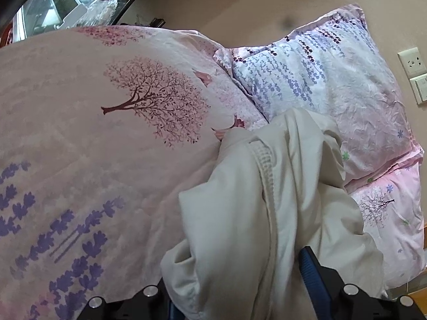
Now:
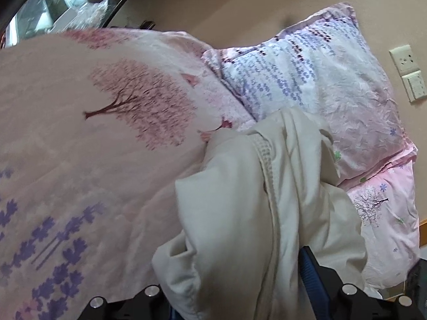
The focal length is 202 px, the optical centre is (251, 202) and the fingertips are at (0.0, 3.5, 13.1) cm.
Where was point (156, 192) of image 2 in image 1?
[173, 188]
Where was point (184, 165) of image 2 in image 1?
[199, 162]
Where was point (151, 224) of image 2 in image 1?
[169, 219]
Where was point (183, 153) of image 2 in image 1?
[198, 150]
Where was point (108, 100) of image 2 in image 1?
[126, 96]
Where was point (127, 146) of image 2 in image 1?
[145, 142]
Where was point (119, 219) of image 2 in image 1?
[139, 213]
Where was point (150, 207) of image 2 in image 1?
[168, 203]
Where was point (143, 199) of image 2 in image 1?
[161, 194]
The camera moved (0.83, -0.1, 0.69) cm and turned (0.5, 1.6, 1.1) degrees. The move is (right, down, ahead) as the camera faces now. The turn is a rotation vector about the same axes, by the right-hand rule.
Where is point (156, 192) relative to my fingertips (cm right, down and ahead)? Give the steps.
In image 1: (173, 188)
Lens distortion: too large to triangulate
Depth by eye: about 15.1 cm
Right of the camera: about -7.8 cm
Down from the camera: about -0.8 cm
Offset = (right, down, depth) - fingertips = (-7.8, -0.8, 15.1) - (0.0, 3.5, 13.1) = (-7.8, -4.3, 2.0) cm
Between the fingers? no
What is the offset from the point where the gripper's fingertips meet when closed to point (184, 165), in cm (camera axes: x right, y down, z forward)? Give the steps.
In image 1: (199, 162)
Lens distortion: small
Corrected for the turn = (199, 162) rotated by (-0.5, -1.6, -1.1) degrees = (192, 165)
Parallax in x = 192 - 184 = 8 px, too small to triangulate
Depth by eye: about 19.1 cm
Right of the camera: about -6.7 cm
Down from the camera: about -3.7 cm
Offset = (right, down, depth) - fingertips = (-6.7, -3.7, 19.1) - (0.0, 3.5, 13.1) = (-6.7, -7.2, 6.0) cm
Between the fingers? no
